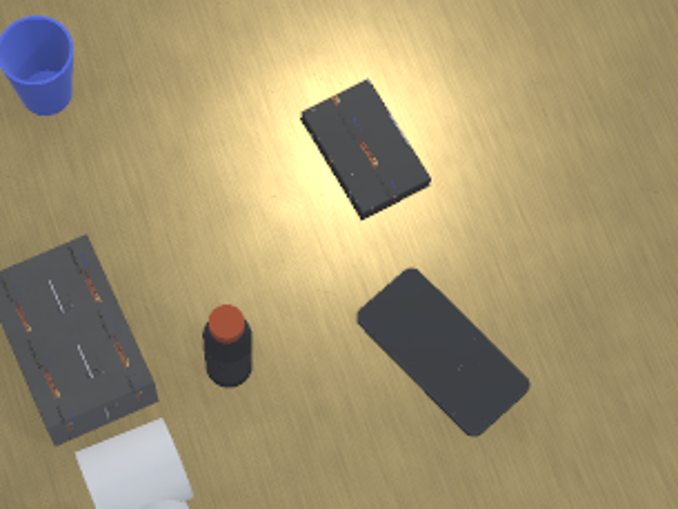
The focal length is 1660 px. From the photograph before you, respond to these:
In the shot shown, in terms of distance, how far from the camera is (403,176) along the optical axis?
5.055 feet

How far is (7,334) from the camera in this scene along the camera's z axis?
4.678ft

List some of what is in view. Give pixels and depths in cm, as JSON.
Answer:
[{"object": "box", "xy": [72, 341], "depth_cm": 142.7}, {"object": "cup", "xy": [38, 61], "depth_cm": 156.5}]

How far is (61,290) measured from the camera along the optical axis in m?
1.442

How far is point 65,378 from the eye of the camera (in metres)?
1.414

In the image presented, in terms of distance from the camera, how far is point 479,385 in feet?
4.878

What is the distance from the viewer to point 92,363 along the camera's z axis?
1.420m

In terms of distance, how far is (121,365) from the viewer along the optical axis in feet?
4.662

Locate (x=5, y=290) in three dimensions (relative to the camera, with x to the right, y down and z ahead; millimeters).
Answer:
(-294, 31, 1440)

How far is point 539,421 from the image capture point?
148.7cm
